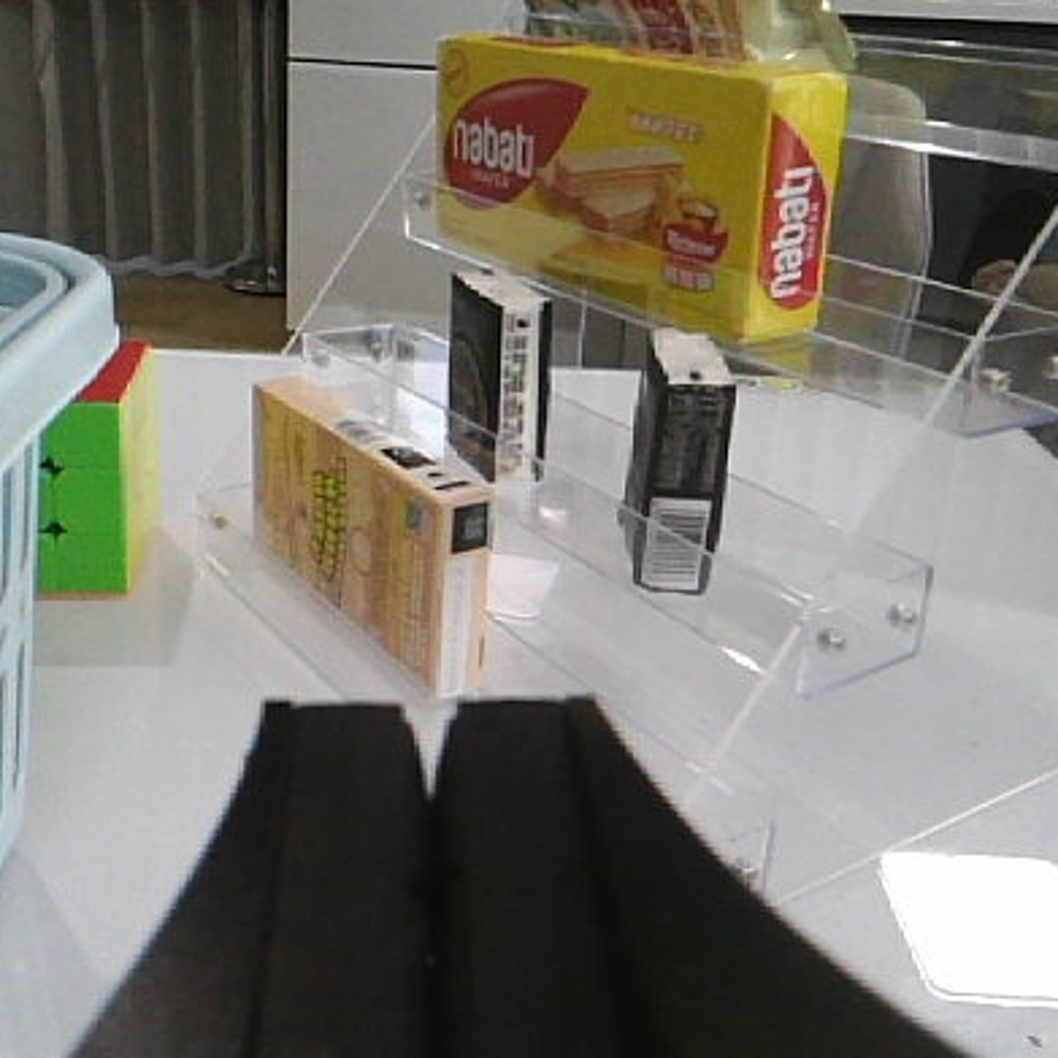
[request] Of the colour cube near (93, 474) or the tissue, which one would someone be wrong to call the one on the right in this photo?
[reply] The colour cube.
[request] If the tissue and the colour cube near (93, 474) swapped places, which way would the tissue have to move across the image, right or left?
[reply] Left.
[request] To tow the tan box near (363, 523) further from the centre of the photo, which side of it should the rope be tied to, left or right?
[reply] Left.
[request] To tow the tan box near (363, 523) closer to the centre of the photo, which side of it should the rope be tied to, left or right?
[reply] Right.
